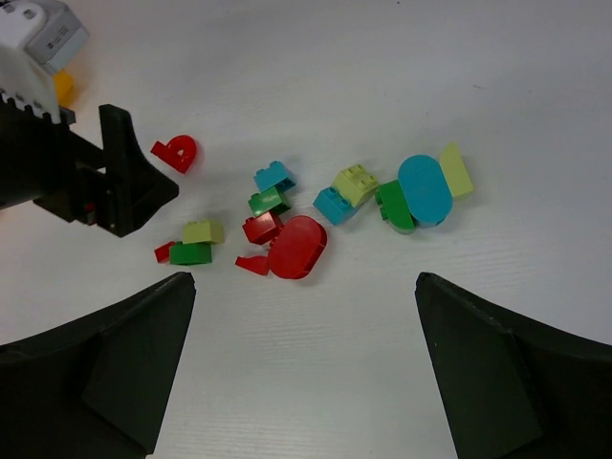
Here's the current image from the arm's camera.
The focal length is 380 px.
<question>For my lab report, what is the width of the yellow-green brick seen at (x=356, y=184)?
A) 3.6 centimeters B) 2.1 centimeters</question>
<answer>A</answer>
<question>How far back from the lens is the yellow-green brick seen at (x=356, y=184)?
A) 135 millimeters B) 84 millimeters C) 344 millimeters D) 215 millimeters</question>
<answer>C</answer>
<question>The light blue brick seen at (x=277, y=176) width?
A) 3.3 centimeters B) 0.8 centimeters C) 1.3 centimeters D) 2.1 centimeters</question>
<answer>A</answer>
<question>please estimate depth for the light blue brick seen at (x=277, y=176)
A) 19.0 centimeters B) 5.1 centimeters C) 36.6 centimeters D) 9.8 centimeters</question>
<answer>C</answer>
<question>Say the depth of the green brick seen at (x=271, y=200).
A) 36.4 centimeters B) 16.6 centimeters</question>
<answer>A</answer>
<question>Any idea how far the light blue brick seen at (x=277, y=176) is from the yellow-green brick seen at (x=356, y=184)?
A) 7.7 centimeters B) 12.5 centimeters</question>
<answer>A</answer>
